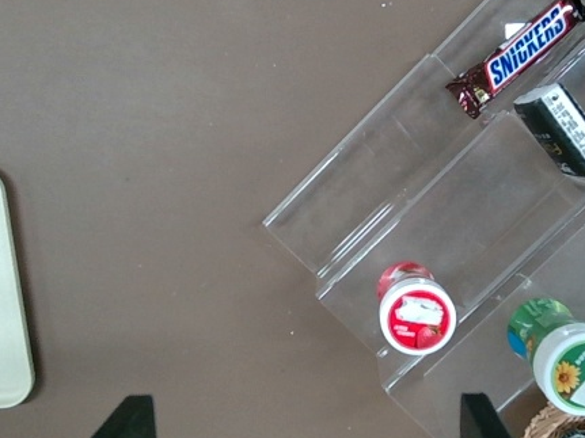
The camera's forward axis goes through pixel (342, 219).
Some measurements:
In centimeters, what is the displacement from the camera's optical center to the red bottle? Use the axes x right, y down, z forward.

5.3, 6.3, 37.5

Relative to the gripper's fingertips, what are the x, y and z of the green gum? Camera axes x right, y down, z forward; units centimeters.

14.8, 3.1, 16.0

